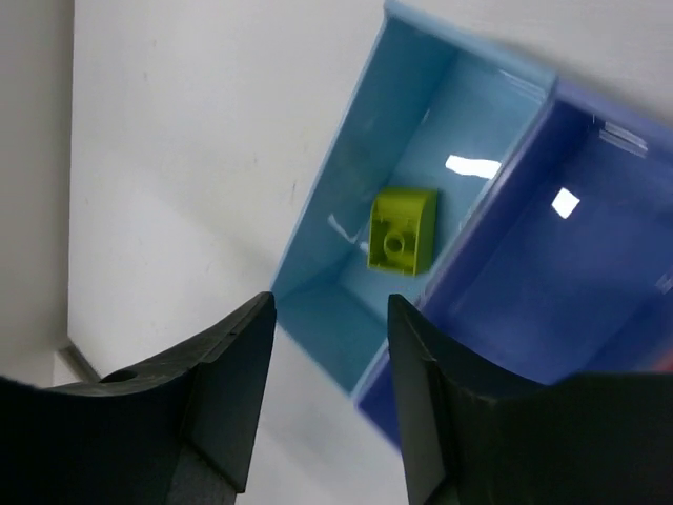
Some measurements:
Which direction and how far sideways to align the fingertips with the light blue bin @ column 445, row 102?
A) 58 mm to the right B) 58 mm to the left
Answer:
A
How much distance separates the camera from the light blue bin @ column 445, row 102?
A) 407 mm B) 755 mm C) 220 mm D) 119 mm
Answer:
C
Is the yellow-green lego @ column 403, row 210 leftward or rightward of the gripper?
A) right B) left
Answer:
A
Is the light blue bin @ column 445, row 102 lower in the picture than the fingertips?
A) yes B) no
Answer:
B
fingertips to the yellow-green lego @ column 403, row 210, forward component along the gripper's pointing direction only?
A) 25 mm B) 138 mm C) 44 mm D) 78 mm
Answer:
D
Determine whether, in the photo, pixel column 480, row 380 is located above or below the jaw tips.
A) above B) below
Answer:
B
